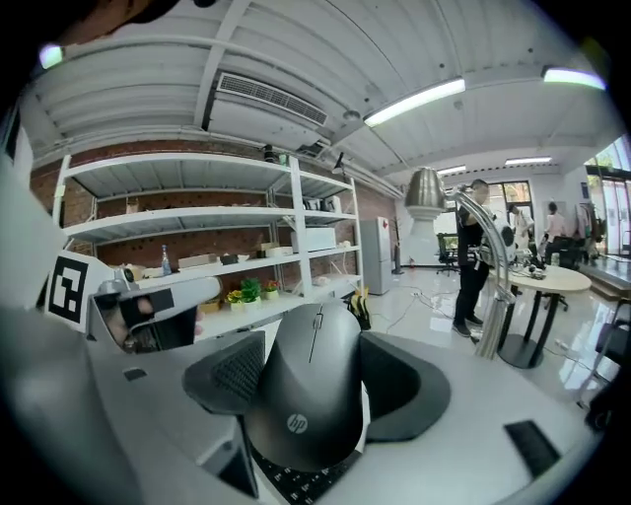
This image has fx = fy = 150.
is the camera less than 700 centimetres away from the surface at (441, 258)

yep

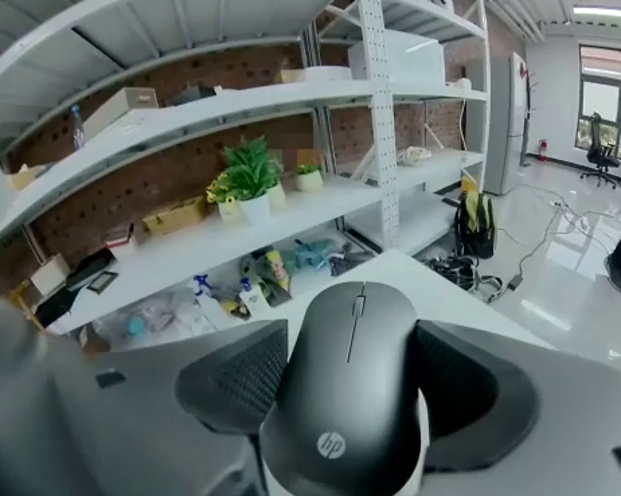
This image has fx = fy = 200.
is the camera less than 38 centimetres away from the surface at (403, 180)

nope

